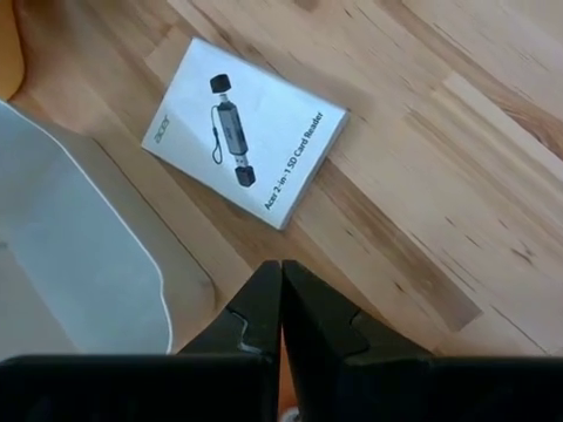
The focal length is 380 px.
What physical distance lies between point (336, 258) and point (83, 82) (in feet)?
0.80

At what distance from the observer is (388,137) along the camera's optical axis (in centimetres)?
24.5

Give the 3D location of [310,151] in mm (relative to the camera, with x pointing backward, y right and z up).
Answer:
(-240, 17, 37)

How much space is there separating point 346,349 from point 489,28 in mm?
244

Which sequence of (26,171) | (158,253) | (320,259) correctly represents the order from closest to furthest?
(158,253) < (320,259) < (26,171)

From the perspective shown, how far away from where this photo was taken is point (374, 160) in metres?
0.25

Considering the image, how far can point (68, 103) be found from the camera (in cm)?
29.9

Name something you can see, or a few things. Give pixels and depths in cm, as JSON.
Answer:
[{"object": "white bin", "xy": [27, 246], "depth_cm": 30.4}]

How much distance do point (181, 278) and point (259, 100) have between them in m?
0.12

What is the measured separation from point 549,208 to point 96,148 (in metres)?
0.30

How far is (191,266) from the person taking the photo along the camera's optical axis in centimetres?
25.6

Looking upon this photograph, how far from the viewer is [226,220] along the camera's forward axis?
0.27 metres

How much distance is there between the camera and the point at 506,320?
23.0 cm

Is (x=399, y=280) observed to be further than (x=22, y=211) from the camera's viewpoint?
No

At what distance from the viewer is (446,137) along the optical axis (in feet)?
0.78

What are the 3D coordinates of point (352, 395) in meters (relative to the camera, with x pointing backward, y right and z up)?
(-0.056, 0.010, -0.027)

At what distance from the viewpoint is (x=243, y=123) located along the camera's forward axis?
0.815 feet

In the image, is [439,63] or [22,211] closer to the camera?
[439,63]
